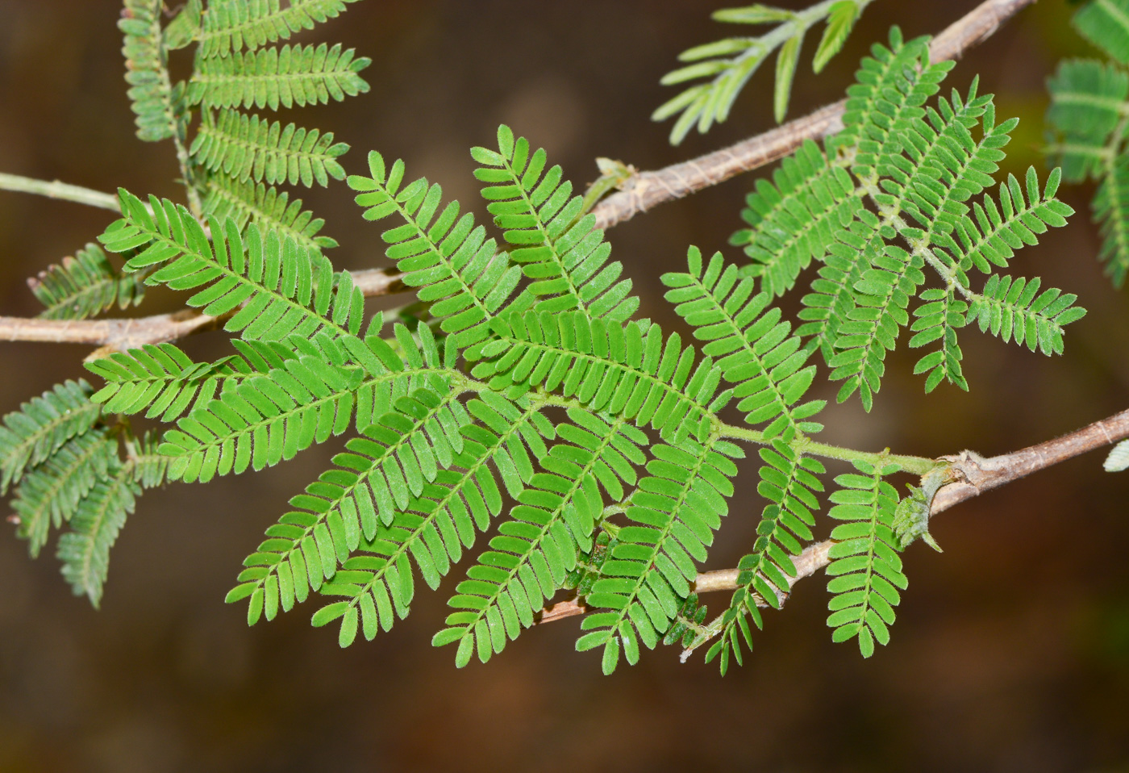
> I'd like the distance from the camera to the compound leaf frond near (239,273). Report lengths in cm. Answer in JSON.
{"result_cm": 10.0}
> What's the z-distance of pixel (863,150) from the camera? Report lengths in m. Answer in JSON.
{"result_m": 0.117}
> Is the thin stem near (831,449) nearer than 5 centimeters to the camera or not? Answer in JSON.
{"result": false}
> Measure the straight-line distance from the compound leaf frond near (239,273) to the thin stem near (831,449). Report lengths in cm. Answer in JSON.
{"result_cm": 6.6}
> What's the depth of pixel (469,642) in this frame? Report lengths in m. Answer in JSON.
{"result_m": 0.095}
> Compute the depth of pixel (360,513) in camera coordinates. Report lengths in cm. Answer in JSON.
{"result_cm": 9.6}
